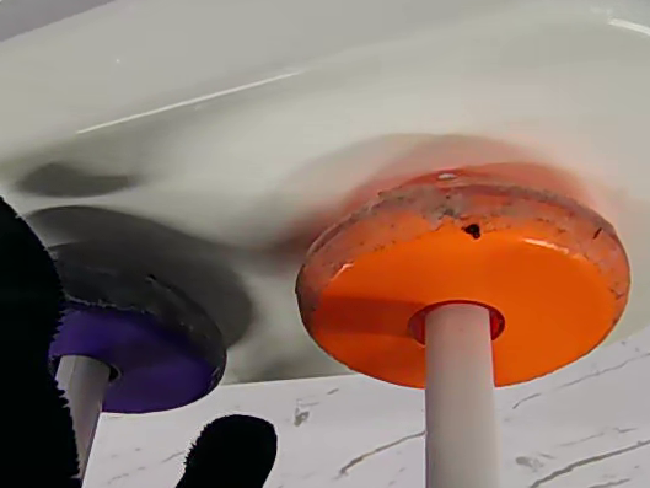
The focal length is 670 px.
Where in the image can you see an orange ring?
(465, 267)

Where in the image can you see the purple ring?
[145,352]

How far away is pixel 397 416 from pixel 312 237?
0.532ft

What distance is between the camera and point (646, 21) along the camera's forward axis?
79 millimetres

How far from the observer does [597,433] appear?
250 millimetres

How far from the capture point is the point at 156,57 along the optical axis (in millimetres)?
96

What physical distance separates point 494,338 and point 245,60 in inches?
2.23

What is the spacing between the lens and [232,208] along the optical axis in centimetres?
10.4

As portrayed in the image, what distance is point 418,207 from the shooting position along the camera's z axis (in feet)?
0.306

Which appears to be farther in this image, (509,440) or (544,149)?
(509,440)

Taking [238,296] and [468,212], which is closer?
[468,212]

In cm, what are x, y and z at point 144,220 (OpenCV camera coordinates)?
(-2.9, -0.3, 10.7)

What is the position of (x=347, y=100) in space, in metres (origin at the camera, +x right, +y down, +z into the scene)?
(0.003, -0.018, 0.088)

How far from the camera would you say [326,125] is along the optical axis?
0.091m

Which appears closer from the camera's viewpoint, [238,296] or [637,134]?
[637,134]

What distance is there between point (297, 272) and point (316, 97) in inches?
1.40

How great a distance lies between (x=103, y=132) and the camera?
0.308 ft

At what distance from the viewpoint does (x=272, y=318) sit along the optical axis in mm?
128

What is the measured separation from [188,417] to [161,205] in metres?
0.187
